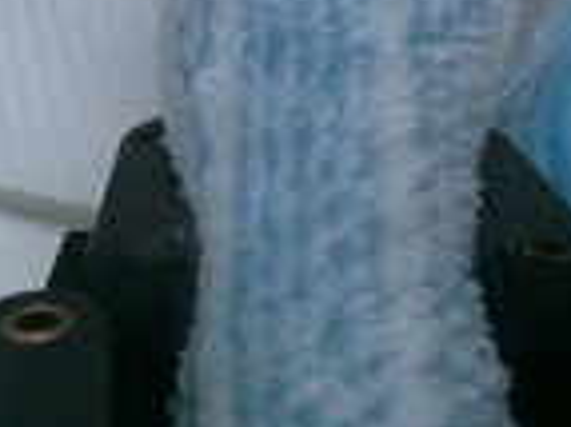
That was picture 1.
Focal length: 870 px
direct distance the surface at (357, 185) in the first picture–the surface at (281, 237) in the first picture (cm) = 0.8
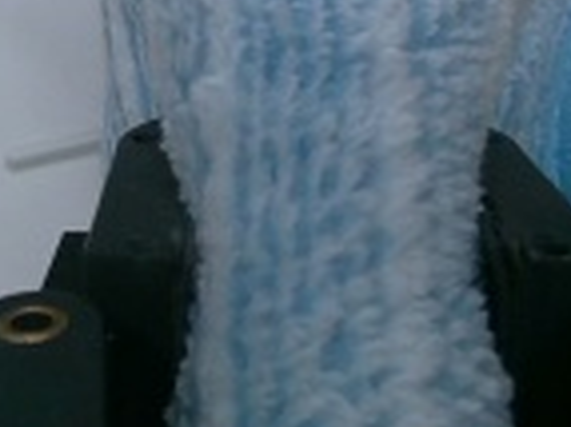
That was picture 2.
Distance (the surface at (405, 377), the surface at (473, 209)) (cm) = 1.7
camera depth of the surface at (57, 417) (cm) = 5.9
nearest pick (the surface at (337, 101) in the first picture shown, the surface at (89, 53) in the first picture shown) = surface at (337, 101) in the first picture shown
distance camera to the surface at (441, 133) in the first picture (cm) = 7.7
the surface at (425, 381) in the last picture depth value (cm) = 6.7
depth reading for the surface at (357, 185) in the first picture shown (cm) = 7.5
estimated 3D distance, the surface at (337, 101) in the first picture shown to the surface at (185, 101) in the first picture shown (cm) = 1.4
